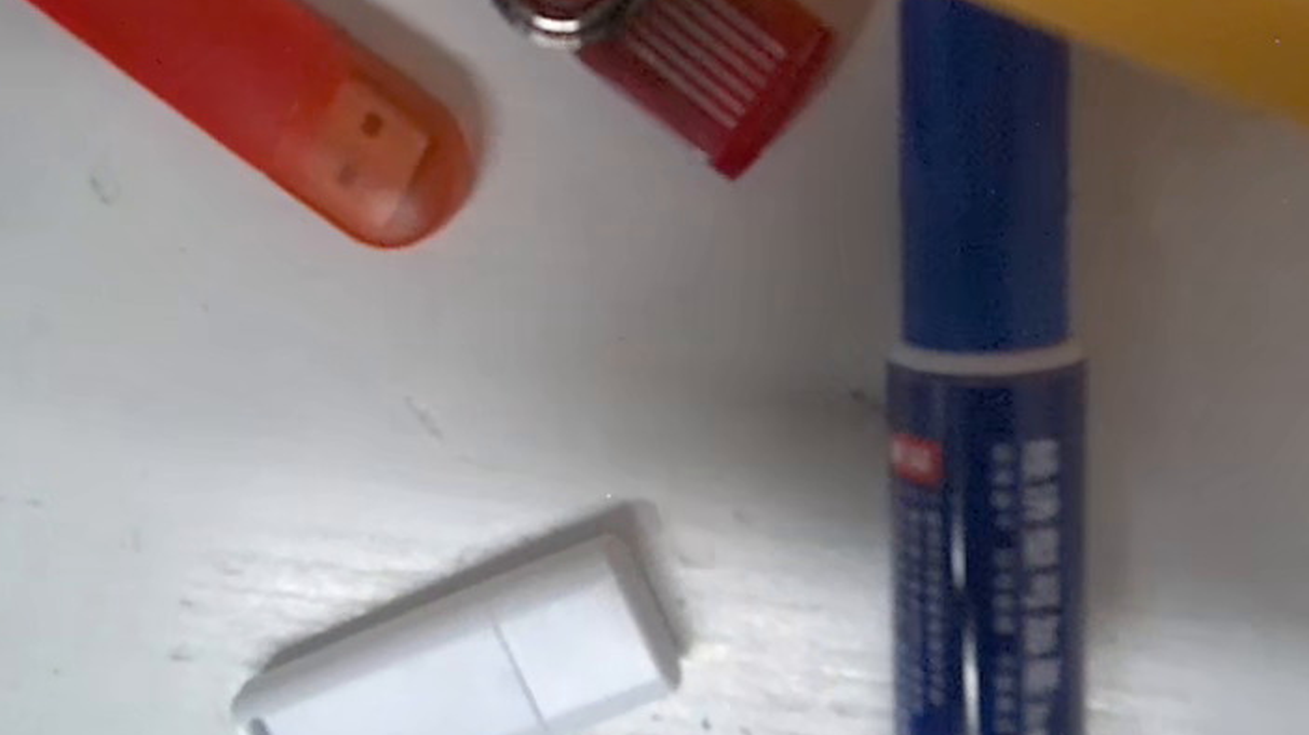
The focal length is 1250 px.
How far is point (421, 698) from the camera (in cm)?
15.3
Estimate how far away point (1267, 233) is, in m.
0.124
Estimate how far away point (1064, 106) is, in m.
0.118
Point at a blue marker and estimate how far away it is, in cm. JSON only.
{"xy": [989, 361], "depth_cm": 12.0}
